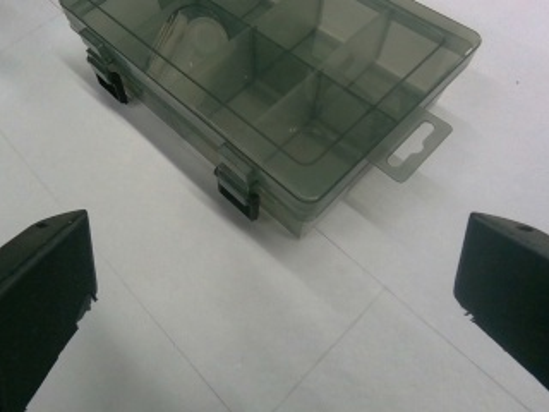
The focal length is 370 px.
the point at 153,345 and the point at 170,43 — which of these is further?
the point at 170,43

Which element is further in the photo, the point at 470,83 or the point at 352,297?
the point at 470,83

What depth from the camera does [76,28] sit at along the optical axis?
8.47 inches

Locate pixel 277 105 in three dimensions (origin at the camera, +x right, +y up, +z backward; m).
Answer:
(0.001, 0.050, -0.185)

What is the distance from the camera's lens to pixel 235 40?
203 mm

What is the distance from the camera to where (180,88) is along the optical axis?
191 millimetres

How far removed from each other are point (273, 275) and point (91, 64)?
0.17 metres

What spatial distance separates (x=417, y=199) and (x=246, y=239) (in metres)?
0.10

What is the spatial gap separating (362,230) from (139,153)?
13.7 cm

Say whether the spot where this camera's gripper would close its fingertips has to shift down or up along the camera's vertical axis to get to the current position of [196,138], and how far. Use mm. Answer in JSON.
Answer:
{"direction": "up", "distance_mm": 42}

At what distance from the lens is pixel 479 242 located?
0.298 feet

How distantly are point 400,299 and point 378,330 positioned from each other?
1.9 cm

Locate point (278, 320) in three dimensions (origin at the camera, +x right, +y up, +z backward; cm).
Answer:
(0.2, -5.5, -18.2)

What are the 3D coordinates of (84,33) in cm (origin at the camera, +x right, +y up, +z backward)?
(-11.0, 10.0, -20.5)

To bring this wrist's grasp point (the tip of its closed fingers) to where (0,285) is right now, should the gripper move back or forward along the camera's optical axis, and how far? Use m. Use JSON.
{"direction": "back", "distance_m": 0.056}

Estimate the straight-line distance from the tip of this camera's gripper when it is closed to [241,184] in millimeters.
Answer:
67

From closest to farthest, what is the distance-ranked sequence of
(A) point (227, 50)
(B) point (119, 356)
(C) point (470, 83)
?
(B) point (119, 356)
(A) point (227, 50)
(C) point (470, 83)

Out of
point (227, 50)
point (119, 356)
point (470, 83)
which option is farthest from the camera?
point (470, 83)

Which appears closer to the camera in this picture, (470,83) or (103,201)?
(103,201)

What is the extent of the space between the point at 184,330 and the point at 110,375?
40mm

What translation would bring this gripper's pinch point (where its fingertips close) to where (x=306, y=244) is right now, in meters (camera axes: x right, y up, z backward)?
(0.018, -0.014, -0.085)

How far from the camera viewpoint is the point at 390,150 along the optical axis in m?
0.18

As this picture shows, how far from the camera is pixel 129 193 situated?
0.21 m

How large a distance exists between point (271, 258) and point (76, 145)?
14.3 cm

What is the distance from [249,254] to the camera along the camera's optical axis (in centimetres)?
19.6

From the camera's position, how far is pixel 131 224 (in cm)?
20.2

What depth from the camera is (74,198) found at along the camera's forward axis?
208 millimetres
